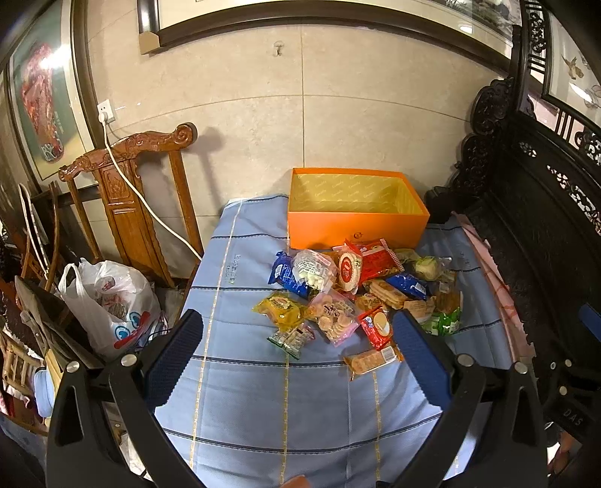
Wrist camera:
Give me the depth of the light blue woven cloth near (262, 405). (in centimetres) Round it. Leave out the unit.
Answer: 33
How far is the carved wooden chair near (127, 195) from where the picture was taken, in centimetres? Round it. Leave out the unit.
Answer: 56
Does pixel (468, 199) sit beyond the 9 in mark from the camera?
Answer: Yes
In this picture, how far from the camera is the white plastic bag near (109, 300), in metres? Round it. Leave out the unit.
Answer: 0.57
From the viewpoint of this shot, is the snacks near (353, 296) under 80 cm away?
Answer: Yes
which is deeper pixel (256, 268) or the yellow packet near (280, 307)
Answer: pixel (256, 268)
